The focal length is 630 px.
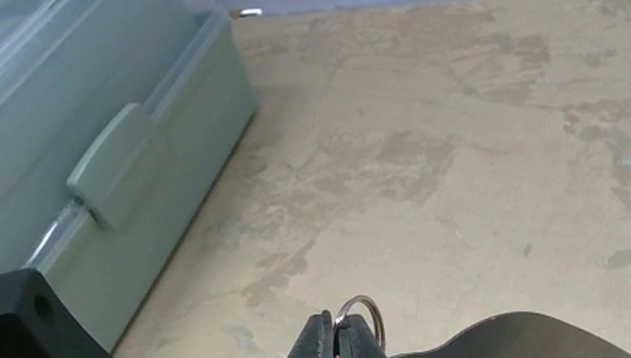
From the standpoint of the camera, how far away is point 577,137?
19.26 inches

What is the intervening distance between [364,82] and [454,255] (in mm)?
258

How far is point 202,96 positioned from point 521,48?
302 millimetres

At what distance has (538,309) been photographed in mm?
397

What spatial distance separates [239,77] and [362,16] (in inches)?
7.65

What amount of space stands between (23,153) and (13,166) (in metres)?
0.012

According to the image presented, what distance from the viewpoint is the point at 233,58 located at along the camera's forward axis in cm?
63.2

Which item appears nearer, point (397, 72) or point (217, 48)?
point (217, 48)

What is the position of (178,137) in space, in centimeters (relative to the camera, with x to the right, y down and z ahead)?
(-11.8, -3.5, 55.4)

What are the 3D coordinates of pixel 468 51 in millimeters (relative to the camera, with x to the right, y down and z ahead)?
(152, -125, 624)

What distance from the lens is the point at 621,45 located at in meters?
0.548

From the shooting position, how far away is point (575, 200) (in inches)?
17.65

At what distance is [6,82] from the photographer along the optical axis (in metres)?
0.438

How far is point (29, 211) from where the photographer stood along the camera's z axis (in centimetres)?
44.1

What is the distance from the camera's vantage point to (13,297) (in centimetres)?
13.2

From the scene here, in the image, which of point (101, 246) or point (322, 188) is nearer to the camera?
point (101, 246)

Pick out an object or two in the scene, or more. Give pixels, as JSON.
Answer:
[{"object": "keyring", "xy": [380, 323]}]

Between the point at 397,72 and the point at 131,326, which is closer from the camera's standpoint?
the point at 131,326
